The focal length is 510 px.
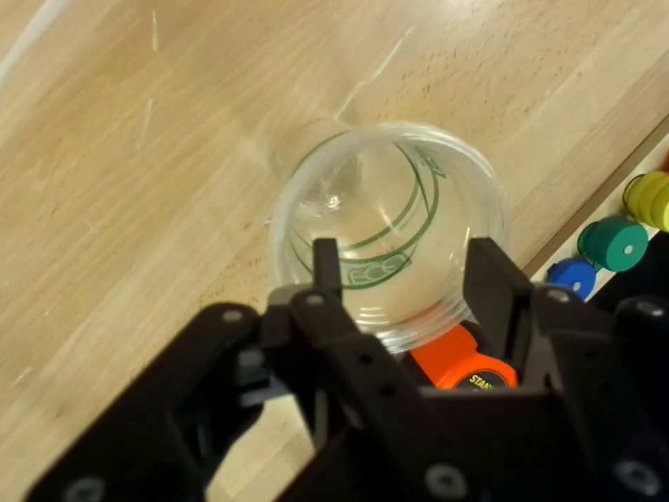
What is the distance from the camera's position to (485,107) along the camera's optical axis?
0.313 metres

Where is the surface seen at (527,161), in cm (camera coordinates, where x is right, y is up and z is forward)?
(12.5, 5.8, 33.4)

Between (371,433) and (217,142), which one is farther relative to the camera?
(217,142)

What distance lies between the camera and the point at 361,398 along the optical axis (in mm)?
84

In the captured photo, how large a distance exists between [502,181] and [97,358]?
273 millimetres

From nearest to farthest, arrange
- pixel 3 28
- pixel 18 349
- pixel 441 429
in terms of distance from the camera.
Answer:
pixel 441 429 → pixel 3 28 → pixel 18 349

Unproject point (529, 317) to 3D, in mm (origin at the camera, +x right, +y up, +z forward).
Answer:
(49, -17, 129)

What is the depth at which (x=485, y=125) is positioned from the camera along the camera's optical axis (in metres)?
0.317

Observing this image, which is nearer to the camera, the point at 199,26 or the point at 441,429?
the point at 441,429

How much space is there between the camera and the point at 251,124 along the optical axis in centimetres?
27.7

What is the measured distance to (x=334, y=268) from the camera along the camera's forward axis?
144mm

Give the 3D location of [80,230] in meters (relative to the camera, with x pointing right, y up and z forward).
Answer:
(-0.135, 0.011, 0.271)

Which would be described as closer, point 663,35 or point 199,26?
point 199,26

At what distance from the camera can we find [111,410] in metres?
0.087

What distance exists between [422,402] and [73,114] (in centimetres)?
24.0

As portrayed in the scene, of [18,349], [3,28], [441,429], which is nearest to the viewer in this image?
[441,429]

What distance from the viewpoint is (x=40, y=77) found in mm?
242

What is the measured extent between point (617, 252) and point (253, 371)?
0.316m

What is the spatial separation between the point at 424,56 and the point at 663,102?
179 millimetres

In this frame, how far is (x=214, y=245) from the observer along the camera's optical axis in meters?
0.294

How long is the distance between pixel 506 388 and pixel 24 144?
0.252 meters

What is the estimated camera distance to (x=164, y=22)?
9.80 inches

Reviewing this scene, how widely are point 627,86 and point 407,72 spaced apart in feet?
0.511
